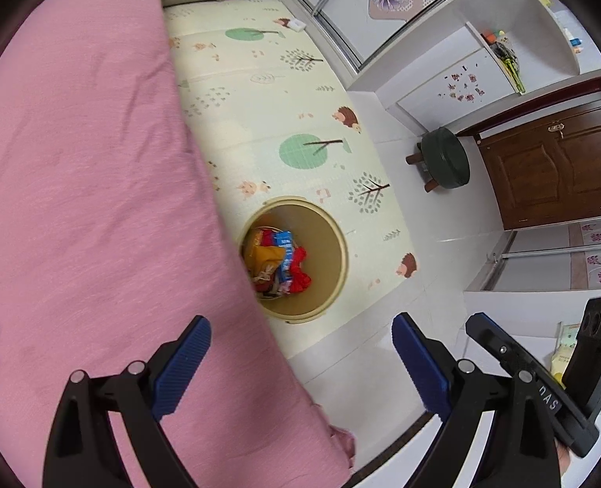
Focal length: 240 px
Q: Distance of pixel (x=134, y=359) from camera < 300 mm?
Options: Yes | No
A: Yes
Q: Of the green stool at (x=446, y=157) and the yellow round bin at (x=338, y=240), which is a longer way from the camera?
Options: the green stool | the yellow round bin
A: the green stool
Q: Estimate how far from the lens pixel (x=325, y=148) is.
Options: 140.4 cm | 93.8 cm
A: 93.8 cm
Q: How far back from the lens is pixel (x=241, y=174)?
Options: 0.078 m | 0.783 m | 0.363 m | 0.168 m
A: 0.783 m
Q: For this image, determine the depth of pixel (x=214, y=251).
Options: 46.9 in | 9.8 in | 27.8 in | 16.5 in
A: 9.8 in
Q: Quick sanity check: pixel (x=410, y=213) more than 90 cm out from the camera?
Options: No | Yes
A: Yes
